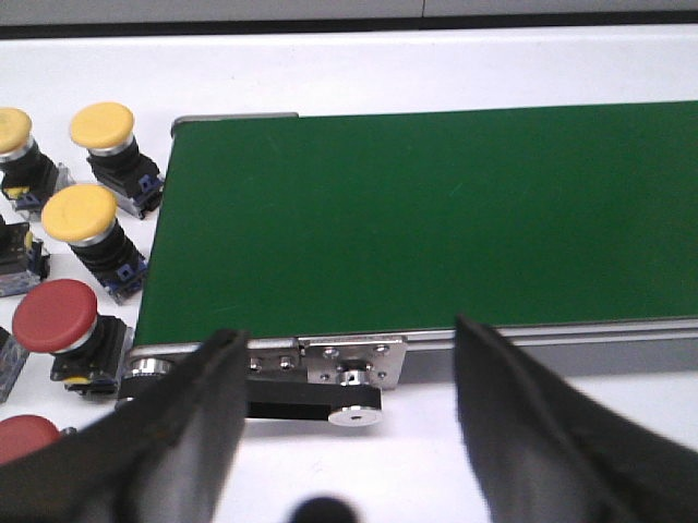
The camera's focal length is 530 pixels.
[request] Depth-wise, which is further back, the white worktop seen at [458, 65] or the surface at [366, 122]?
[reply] white worktop seen at [458, 65]
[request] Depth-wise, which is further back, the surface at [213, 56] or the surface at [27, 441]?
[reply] surface at [213, 56]
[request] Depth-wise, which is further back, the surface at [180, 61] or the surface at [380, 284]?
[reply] surface at [180, 61]
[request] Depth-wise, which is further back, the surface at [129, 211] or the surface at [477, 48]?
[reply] surface at [477, 48]
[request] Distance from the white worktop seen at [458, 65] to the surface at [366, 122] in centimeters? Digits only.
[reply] 17.7
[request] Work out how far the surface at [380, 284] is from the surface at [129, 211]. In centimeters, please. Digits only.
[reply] 20.8
